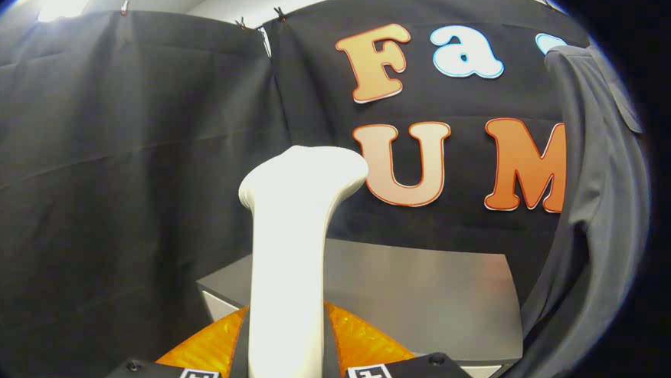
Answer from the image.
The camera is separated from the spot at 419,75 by 73.8 centimeters.
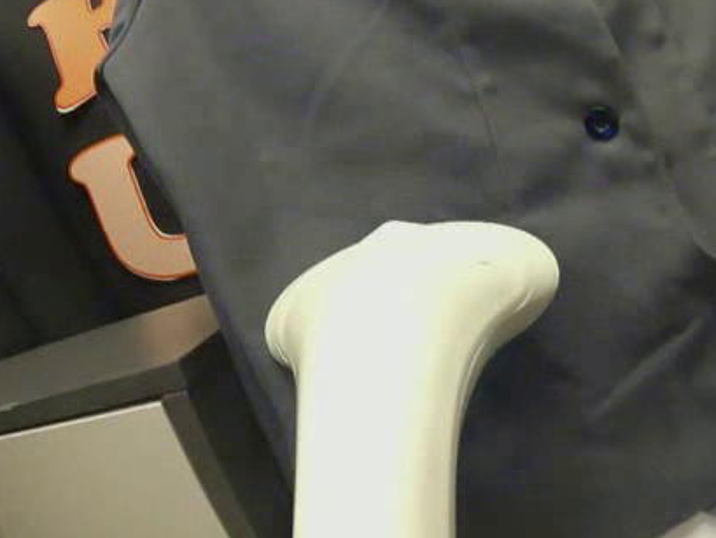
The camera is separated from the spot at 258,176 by 25.1 centimeters.
